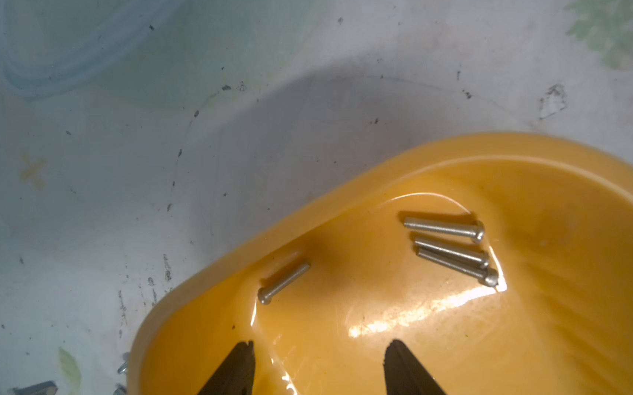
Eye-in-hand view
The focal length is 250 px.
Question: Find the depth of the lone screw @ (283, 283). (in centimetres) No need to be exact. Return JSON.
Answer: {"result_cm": 13}

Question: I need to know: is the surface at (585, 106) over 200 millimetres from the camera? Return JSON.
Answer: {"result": false}

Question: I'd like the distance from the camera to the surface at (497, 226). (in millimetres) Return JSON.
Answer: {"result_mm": 109}

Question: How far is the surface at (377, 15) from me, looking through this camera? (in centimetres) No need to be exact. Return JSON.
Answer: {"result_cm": 11}

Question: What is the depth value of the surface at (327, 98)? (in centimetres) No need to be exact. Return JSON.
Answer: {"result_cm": 12}

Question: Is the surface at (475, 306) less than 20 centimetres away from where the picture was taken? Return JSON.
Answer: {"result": true}

